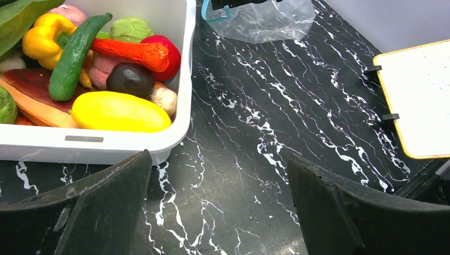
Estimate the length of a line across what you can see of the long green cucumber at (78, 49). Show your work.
True size ~ 13.4 cm
Endpoints: (54, 100), (96, 15)
Apparent size = sqrt((96 - 54)**2 + (100 - 15)**2) = 95 px
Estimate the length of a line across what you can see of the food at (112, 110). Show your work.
True size ~ 10.9 cm
Endpoints: (72, 108), (166, 114)
Apparent size = sqrt((166 - 72)**2 + (114 - 108)**2) = 94 px
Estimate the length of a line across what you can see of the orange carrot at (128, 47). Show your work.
True size ~ 10.6 cm
Endpoints: (100, 38), (168, 61)
Apparent size = sqrt((168 - 100)**2 + (61 - 38)**2) = 72 px
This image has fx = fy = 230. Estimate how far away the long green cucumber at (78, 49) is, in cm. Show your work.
Distance from the camera = focal length * true size / apparent size = 230 * 13.4 / 95 = 32.4 cm
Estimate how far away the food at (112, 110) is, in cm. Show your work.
Distance from the camera = focal length * true size / apparent size = 230 * 10.9 / 94 = 26.7 cm
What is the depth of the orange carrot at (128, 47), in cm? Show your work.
Distance from the camera = focal length * true size / apparent size = 230 * 10.6 / 72 = 33.9 cm
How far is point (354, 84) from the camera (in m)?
0.581
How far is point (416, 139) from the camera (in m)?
0.471
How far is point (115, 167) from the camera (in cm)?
11.4
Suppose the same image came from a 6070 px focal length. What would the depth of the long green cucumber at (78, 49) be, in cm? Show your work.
Distance from the camera = focal length * true size / apparent size = 6070 * 13.4 / 95 = 856.2 cm
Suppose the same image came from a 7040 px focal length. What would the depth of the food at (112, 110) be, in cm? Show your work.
Distance from the camera = focal length * true size / apparent size = 7040 * 10.9 / 94 = 816.3 cm
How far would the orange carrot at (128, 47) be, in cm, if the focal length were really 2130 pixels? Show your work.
Distance from the camera = focal length * true size / apparent size = 2130 * 10.6 / 72 = 313.6 cm
